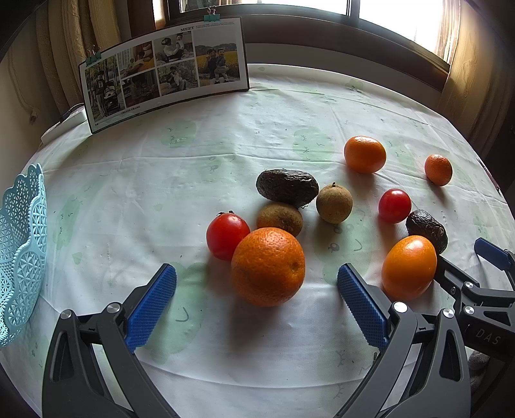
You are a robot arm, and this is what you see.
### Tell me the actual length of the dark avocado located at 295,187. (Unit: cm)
About 4.0 cm

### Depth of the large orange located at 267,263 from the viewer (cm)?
About 8.2 cm

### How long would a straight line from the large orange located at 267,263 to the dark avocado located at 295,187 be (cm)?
About 5.6 cm

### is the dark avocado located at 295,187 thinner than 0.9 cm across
No

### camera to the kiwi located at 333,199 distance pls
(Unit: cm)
About 12.3 cm

